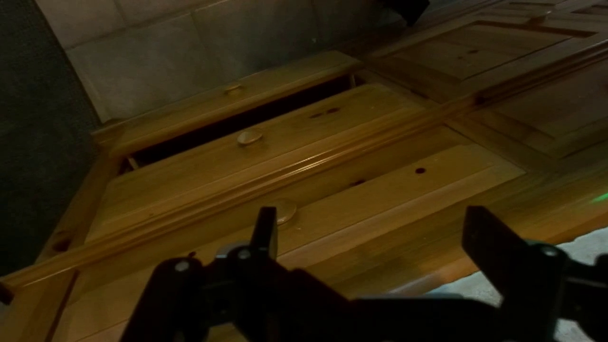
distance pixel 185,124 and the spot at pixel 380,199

444 mm

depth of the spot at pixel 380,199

392 mm

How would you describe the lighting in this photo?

Dim, with dark shadows

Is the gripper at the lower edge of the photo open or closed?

The gripper is open, with a wide gap between its two fingers.

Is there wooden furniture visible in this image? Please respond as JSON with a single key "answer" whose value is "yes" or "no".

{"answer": "yes"}

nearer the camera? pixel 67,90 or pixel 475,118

Pixel 475,118

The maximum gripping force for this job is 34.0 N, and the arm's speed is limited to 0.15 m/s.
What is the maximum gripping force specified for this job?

34.0 N

